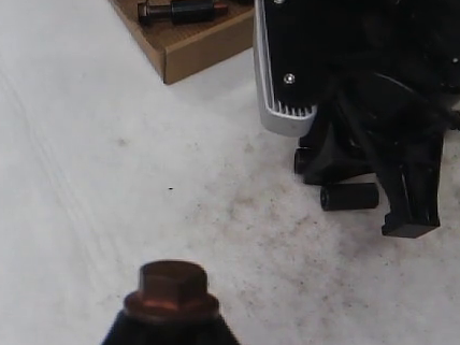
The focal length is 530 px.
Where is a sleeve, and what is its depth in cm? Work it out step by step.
Pixel: (350, 196)
Endpoints: (349, 183), (349, 210)
Span in pixels = 210 - 183 = 27 px
True span ≈ 1.8 cm
Depth = focal length · true span / span in pixels = 530 · 1.8 / 27 = 35.3 cm
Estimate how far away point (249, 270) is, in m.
0.347
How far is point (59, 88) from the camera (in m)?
0.418
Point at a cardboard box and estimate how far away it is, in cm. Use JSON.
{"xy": [191, 58], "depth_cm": 40.0}
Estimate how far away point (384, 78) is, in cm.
25.9
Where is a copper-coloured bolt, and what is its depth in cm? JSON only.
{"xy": [171, 287], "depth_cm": 10.5}
